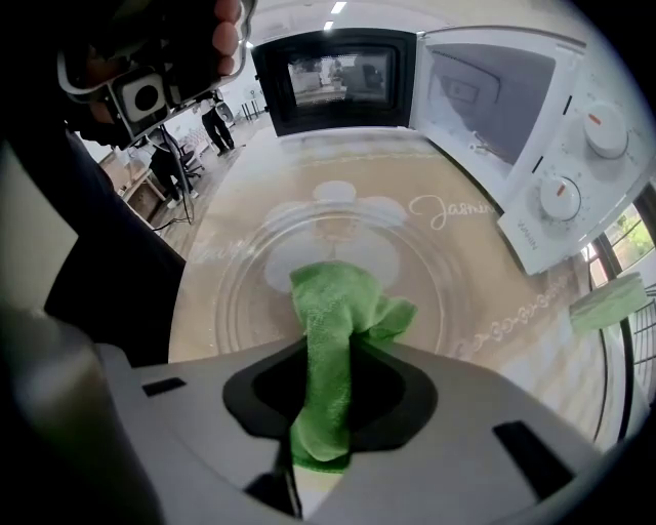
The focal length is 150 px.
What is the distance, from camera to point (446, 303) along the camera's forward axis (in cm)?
11.6

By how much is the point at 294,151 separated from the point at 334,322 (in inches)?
14.01

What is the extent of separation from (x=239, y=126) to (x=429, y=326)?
20.399 feet

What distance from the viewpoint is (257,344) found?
0.12 m

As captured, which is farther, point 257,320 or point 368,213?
point 368,213

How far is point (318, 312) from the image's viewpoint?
0.329 ft

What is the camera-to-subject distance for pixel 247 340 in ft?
0.39

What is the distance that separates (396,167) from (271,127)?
1.698ft

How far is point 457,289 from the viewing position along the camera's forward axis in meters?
0.12

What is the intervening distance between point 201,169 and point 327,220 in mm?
3953

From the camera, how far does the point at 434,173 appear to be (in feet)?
0.70

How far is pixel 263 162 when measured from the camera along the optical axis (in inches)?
11.43

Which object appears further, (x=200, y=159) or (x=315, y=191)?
(x=200, y=159)

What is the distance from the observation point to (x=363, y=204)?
18.7 cm

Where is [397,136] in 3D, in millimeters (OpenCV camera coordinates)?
(160, -296, 296)

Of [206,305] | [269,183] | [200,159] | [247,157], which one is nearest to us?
[206,305]

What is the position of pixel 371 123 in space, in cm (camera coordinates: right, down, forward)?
(10.1, -33.7, 30.1)
